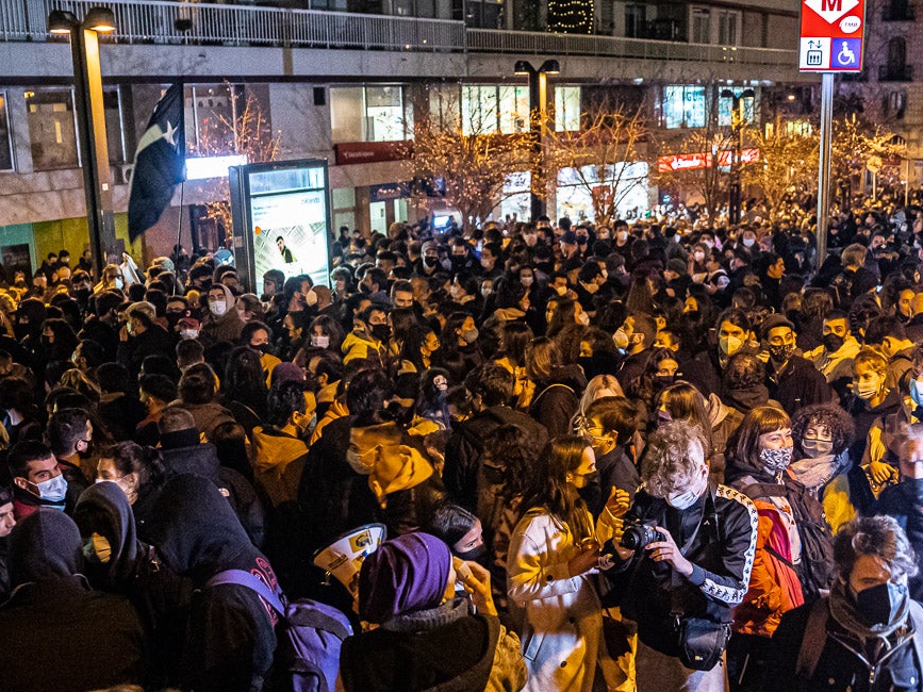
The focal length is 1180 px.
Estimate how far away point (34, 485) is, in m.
5.22
